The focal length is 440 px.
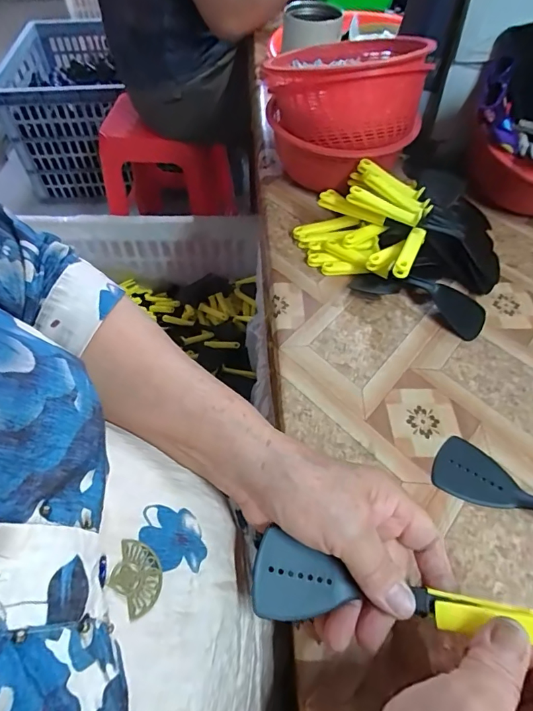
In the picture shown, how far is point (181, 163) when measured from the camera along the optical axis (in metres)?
1.145

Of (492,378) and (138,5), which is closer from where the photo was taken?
(492,378)

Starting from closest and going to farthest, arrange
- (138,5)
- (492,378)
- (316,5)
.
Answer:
(492,378) < (316,5) < (138,5)

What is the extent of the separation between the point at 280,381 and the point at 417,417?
0.120 m

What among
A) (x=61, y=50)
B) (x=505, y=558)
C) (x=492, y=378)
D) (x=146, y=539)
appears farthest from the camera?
(x=61, y=50)

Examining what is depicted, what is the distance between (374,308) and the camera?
44.4cm

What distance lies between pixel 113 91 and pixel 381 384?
1.462 meters

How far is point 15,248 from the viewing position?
0.275 metres

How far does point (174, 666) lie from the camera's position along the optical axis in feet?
0.707

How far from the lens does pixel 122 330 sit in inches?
11.63

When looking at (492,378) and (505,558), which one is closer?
(505,558)

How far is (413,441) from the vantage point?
1.187 feet

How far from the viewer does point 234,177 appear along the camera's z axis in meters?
1.556

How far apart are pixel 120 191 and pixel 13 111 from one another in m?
0.562

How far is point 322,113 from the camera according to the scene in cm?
44.6

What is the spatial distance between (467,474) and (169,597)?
240 millimetres

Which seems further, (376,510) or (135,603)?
(376,510)

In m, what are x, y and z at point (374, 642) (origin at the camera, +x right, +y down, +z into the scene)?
(0.062, 0.165, 0.257)

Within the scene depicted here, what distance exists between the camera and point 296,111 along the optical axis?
1.557 feet

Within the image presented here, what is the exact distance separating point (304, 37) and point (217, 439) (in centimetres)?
55.9

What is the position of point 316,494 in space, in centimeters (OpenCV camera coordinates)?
(2.8, 7.8, 24.8)

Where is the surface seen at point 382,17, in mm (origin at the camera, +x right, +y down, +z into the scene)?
(210, -611, 771)

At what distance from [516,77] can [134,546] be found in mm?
581
